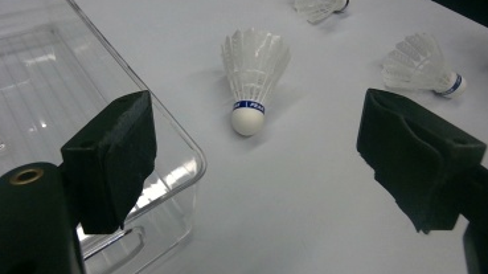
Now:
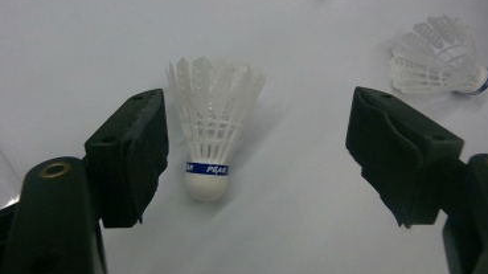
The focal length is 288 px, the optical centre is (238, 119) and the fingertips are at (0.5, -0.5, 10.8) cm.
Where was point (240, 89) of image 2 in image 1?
[274, 51]
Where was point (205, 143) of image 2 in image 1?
[249, 87]
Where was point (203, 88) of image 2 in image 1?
[250, 48]
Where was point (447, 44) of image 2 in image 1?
[423, 57]
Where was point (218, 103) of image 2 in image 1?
[261, 58]
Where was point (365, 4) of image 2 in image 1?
[359, 38]
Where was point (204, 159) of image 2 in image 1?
[247, 99]
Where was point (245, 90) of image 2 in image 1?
[278, 54]
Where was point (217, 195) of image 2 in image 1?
[254, 130]
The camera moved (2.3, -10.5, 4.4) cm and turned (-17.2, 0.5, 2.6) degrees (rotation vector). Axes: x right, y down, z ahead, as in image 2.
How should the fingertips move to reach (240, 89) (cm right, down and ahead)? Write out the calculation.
Same point in image 1: (274, 51)
Lens distortion: small
With the camera's turn undone = (274, 51) rotated by (17.2, -0.5, -2.6) degrees = (270, -52)
Parallax in y = -52 - 89 = -141 px
Pixels from centre = -52 - 119 = -171 px
Depth = (focal length × move down - pixels from centre × move ahead) / parallax = (288 × (-10.5) - (-171) × 4.4) / (-141) = (-3024 - (-752.4)) / (-141) = -2271.6 / (-141) = 16.1 cm
Right of the camera = (x - centre x) × depth / focal length = (240 - 238) × 16.1 / 288 = 0.1 cm
Down from the camera = (y - centre y) × depth / focal length = (89 - 119) × 16.1 / 288 = -1.7 cm
Offset = (right, down, depth) - fingertips = (0.1, -1.7, 16.1) - (0.5, -0.5, 10.8) = (-0.4, -1.2, 5.3) cm
Would the fingertips close on that exact spot? no
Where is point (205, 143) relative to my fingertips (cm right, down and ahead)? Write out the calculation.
Same point in image 1: (249, 87)
Lens distortion: small
With the camera's turn undone = (249, 87) rotated by (17.2, -0.5, -2.6) degrees = (244, -7)
Parallax in y = -7 - 143 = -150 px
Pixels from centre = -7 - 119 = -126 px
Depth = (focal length × move down - pixels from centre × move ahead) / parallax = (288 × (-10.5) - (-126) × 4.4) / (-150) = (-3024 - (-554.4)) / (-150) = -2469.6 / (-150) = 16.5 cm
Right of the camera = (x - centre x) × depth / focal length = (205 - 238) × 16.5 / 288 = -1.9 cm
Down from the camera = (y - centre y) × depth / focal length = (143 - 119) × 16.5 / 288 = 1.4 cm
Offset = (right, down, depth) - fingertips = (-1.9, 1.4, 16.5) - (0.5, -0.5, 10.8) = (-2.4, 1.9, 5.7) cm
Would the fingertips close on that exact spot? no
